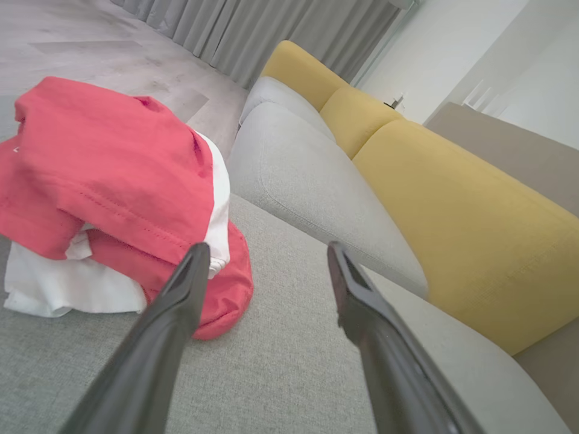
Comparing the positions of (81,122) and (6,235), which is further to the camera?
(81,122)

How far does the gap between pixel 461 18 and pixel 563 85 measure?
35.66 inches

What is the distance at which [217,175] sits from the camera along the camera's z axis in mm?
251

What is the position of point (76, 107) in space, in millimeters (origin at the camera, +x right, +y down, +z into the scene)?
(-151, -78, 199)

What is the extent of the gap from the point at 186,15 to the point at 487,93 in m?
2.85

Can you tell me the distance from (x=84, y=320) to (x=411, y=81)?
8.317 feet

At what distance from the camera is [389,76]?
2.62 m

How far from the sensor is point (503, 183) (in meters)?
0.88

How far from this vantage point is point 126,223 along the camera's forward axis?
164 millimetres

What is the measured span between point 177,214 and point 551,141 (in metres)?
1.42

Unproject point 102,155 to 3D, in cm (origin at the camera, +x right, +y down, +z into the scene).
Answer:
(-11.3, -3.8, 17.1)

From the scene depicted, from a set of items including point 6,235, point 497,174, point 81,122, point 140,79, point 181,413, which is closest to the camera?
point 6,235

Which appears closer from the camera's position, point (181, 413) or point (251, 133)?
point (181, 413)

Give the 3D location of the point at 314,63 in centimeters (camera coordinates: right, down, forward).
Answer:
(21.1, -131.6, 259.0)

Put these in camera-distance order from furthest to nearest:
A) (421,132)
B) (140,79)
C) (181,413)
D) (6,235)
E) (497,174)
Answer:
1. (140,79)
2. (421,132)
3. (497,174)
4. (181,413)
5. (6,235)

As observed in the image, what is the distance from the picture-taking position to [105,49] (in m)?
1.69

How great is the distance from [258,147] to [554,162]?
1.05 meters

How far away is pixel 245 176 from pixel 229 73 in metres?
3.06

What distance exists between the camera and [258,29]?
10.246 feet

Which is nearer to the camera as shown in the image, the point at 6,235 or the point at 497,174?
the point at 6,235

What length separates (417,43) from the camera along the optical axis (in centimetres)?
245.5

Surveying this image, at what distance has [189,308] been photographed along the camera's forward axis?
0.08 metres

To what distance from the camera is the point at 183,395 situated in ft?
0.56
